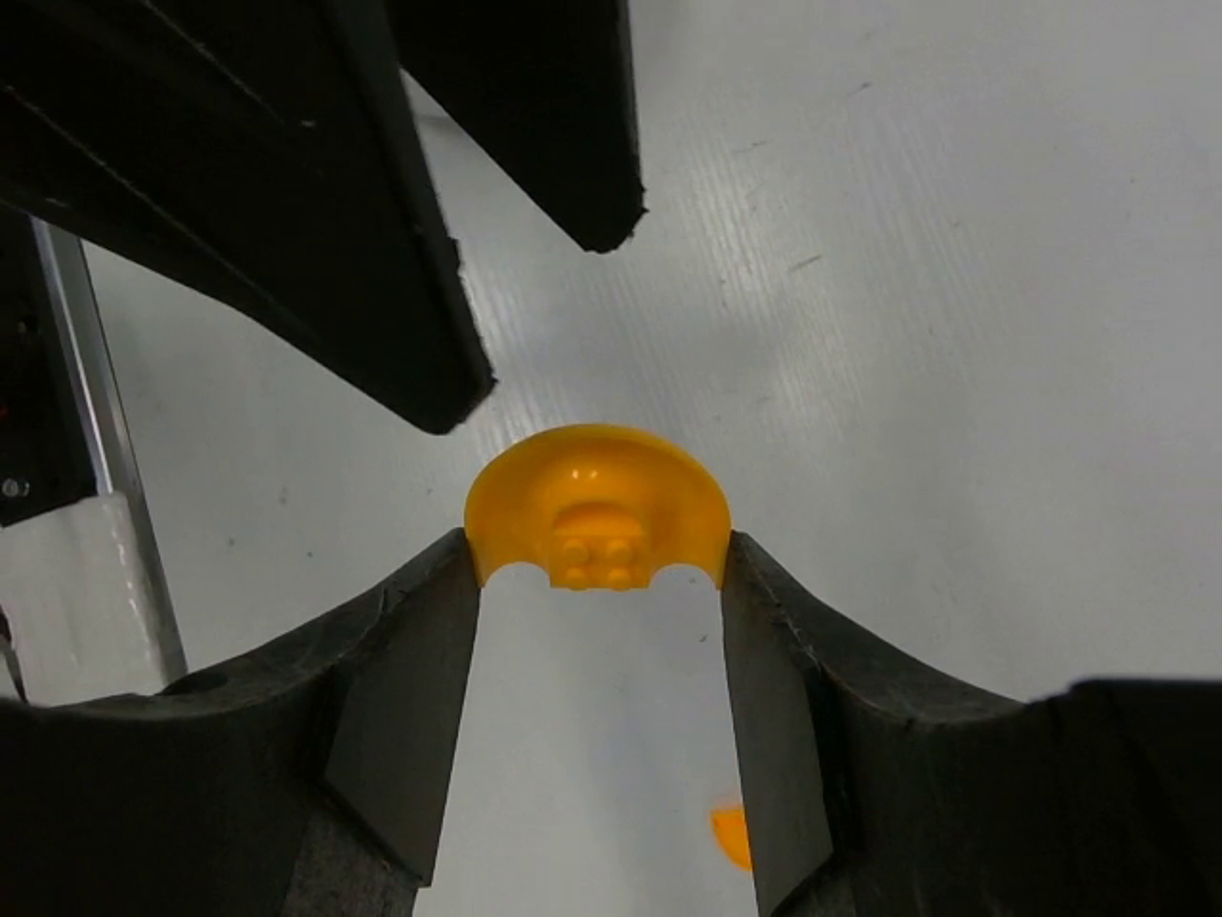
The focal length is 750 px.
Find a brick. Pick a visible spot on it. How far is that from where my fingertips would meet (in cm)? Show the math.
Where the fingertips would meet: pixel (599, 547), depth ≈ 14.9 cm
Brick: pixel (598, 501), depth ≈ 13.0 cm
Ahead = object depth − fingertip depth = 13.0 − 14.9 = -1.9 cm
Right of the fingertips ≈ 0.1 cm
Down from the fingertips ≈ -1.0 cm
Total distance = √(ahead² + right² + down²) = √((-1.9)² + 0.1² + (-1.0)²) = 2.1 cm
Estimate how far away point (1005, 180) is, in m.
0.34
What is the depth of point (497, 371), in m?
0.38
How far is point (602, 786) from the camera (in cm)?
36.3
